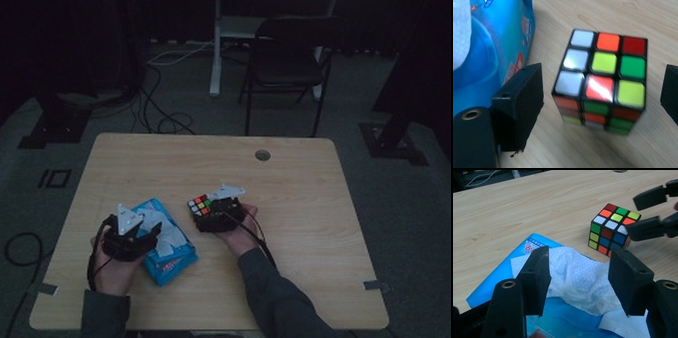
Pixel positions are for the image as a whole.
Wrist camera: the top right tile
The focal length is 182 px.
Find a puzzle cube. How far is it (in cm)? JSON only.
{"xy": [601, 80], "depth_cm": 11.0}
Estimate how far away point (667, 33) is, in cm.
20.5
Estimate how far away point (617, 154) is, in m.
0.14
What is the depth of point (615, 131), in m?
0.14
